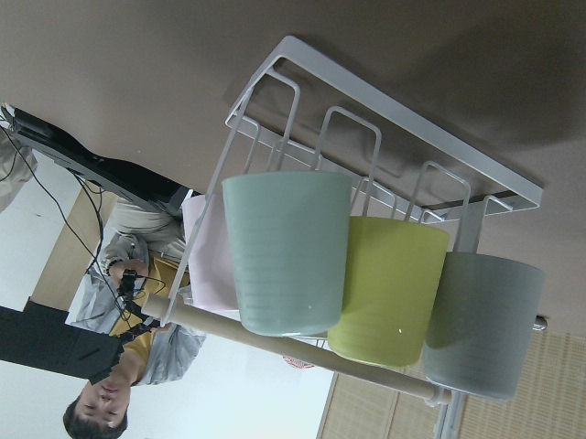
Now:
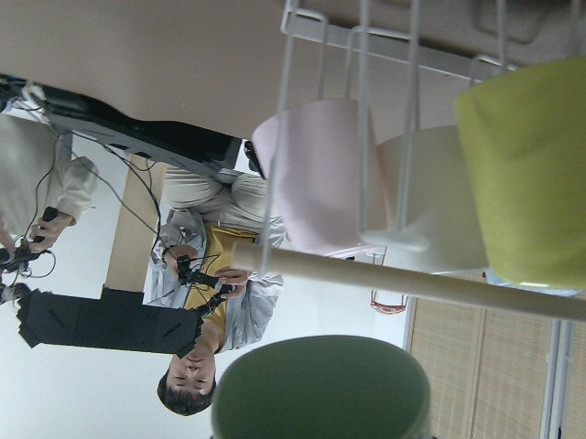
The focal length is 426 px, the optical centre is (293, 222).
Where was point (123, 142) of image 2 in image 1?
[77, 169]
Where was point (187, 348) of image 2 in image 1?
[101, 375]
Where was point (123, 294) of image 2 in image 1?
[47, 311]
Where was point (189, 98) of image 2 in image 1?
[145, 148]
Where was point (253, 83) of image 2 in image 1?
[199, 149]
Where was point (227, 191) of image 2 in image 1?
[176, 225]
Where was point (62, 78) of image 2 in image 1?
[33, 109]
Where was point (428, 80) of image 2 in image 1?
hidden
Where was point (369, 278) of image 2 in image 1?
[237, 329]
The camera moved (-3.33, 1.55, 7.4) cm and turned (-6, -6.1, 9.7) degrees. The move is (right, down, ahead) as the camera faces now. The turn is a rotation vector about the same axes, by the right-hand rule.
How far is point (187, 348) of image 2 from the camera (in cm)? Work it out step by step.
Same point in image 1: (101, 375)
Lens distortion: small
Corrected for the turn = (101, 375) rotated by (6, 6.1, -9.7) degrees = (181, 346)
Parallax in x = 181 − 187 = -6 px, too small to triangulate
Depth by eye ≈ 117.0 cm
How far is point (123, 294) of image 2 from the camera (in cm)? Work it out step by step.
Same point in image 1: (47, 311)
Lens distortion: small
Corrected for the turn = (47, 311) rotated by (6, 6.1, -9.7) degrees = (121, 296)
Parallax in x = 121 − 123 = -2 px, too small to triangulate
Depth by eye ≈ 110.3 cm
